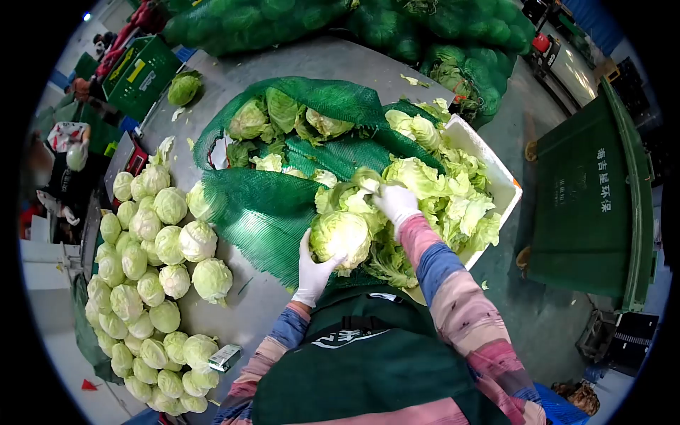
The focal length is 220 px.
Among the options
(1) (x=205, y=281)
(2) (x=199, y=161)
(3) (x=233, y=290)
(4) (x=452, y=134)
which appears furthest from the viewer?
(4) (x=452, y=134)

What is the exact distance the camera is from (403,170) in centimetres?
57.6

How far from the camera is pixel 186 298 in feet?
1.83

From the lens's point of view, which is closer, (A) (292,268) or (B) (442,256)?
(B) (442,256)

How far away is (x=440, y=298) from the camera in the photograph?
32.2 centimetres

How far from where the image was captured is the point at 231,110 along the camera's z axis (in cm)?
51.2

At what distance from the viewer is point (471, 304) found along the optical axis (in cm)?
26.4

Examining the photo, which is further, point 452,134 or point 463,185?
point 452,134

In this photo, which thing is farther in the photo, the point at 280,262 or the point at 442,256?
the point at 280,262

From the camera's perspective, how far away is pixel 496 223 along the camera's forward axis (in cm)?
67.9

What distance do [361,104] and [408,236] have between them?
0.33 meters

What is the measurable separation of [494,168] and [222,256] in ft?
3.52

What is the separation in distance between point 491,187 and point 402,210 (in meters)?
0.67

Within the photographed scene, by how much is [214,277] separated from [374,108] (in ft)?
1.98

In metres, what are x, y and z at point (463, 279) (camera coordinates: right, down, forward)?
(0.183, 0.102, 0.303)

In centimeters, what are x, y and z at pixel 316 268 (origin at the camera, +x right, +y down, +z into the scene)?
(-6.6, 10.6, 43.4)

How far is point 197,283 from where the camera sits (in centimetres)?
46.5

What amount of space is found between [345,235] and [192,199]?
17.33 inches

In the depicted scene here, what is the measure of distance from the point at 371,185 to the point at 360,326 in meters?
0.34

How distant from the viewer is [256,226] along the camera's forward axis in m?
0.50

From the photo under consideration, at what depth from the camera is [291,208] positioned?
549mm

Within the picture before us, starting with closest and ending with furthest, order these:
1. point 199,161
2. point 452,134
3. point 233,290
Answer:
1. point 199,161
2. point 233,290
3. point 452,134

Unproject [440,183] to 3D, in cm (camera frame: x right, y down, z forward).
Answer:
(24.7, -8.8, 54.9)
